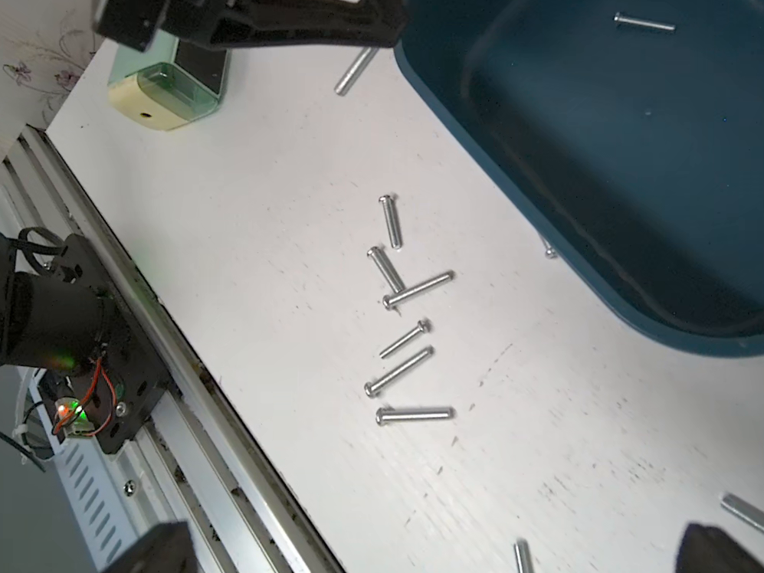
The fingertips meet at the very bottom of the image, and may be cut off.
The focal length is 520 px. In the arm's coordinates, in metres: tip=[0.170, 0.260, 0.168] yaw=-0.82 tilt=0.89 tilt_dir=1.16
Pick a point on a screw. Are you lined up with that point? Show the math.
Screw: at (386, 379)
Spot straight below the gripper: (584, 493)
Offset right in the image: about -0.102 m
Offset up in the image: about 0.052 m
Image right, in the arm's axes = (cos(yaw), sin(yaw)) = (cos(-0.82), sin(-0.82)) = (0.682, -0.731)
Image up, in the arm's axes = (-sin(yaw), cos(yaw)) = (0.731, 0.682)
Move = offset right * image right + offset up * image up = -0.102 * (0.682, -0.731) + 0.052 * (0.731, 0.682) = (-0.032, 0.110) m
Target = tip + move = (0.170, 0.260) + (-0.032, 0.110) = (0.138, 0.370) m
Distance to move = sqrt((-0.032)^2 + 0.110^2) = 0.115 m
Lined up (within 0.02 m)? 0.115 >= 0.02, so no
